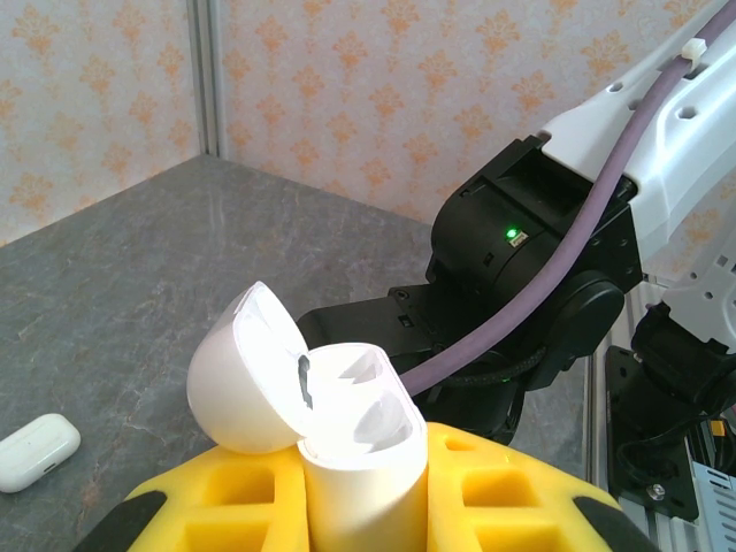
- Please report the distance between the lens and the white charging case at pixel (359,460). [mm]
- approx. 66 millimeters
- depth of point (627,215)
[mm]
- approx. 168 millimeters
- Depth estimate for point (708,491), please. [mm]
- approx. 411 millimeters
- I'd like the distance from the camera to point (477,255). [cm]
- approx. 19.5 centimeters
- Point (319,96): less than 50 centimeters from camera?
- no
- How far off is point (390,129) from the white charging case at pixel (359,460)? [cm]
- approx. 72.8 centimeters
